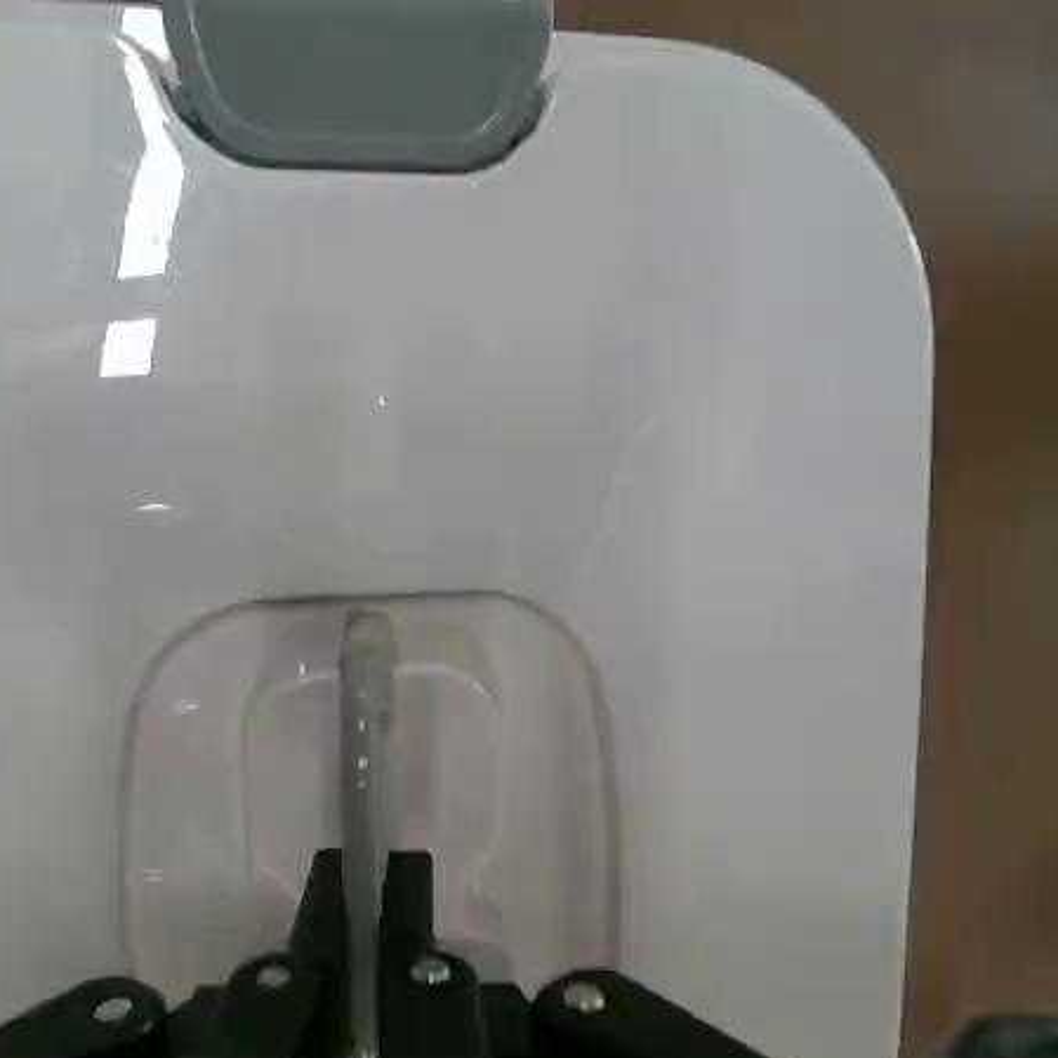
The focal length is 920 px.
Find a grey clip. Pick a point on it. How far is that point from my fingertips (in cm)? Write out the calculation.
Where the fingertips would meet: at (379, 889), depth ≈ 15.6 cm
Grey clip: at (323, 83), depth ≈ 14.9 cm
Forward = object depth - fingertip depth = 14.9 - 15.6 = -0.7 cm
Right of the fingertips ≈ -0.9 cm
Down from the fingertips ≈ -13.4 cm
Total distance = √(forward² + right² + down²) = √((-0.7)² + (-0.9)² + (-13.4)²) = 13.4 cm
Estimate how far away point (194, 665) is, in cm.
16.0
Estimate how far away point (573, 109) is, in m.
0.16
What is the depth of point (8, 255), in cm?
14.6
